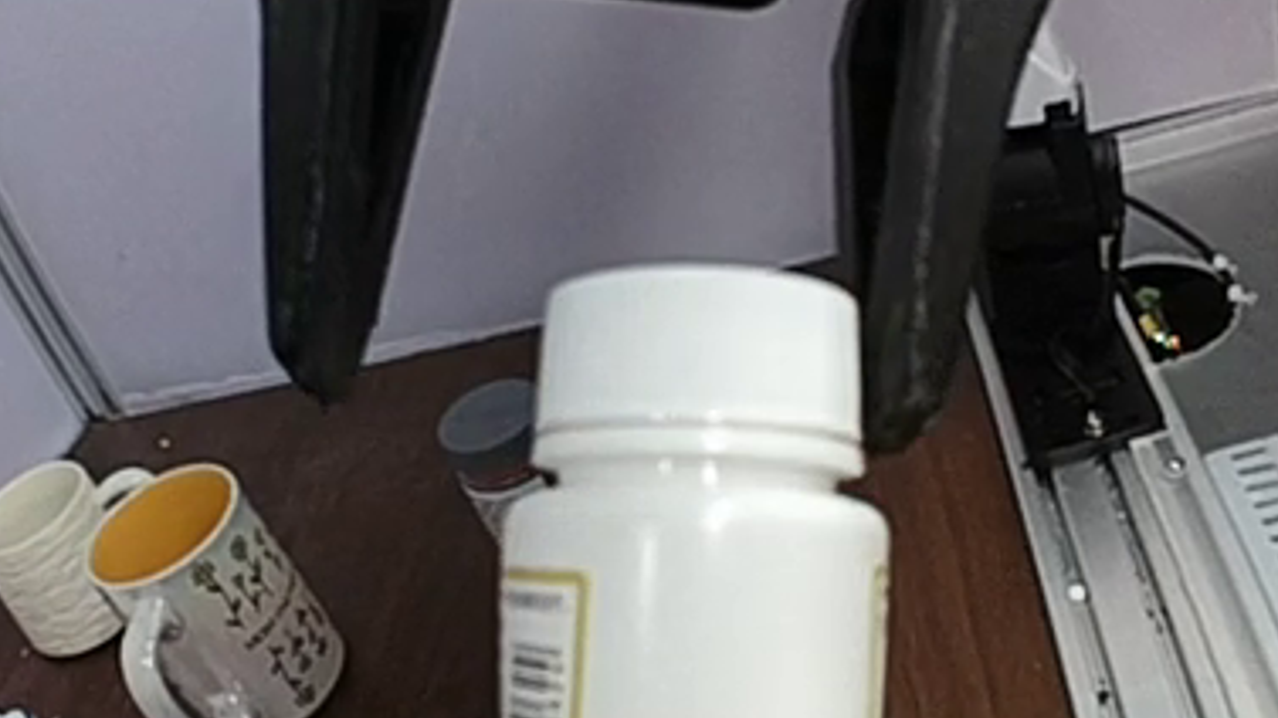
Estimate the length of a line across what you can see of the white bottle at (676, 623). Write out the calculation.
Physical span ≈ 3.1 cm
Edges: (503, 623), (883, 623)
Span in the image = 883 − 503 = 380 px
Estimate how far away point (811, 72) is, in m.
0.752
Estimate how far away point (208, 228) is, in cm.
85.0
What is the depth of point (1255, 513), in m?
0.440
